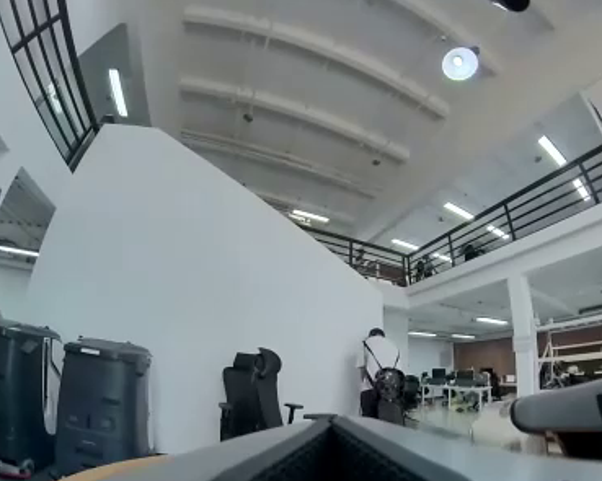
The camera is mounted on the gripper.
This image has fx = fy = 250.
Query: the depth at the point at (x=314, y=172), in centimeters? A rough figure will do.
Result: Approximately 671 cm.
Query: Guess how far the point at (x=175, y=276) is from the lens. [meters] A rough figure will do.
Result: Approximately 2.31 m.
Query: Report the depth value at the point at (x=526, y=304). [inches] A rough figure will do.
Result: Depth: 100 in.
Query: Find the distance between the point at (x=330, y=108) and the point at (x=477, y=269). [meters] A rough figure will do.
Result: My estimate is 4.59 m.
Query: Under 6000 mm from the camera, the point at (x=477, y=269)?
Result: yes
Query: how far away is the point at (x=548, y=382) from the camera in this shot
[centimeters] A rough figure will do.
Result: Maybe 200 cm.
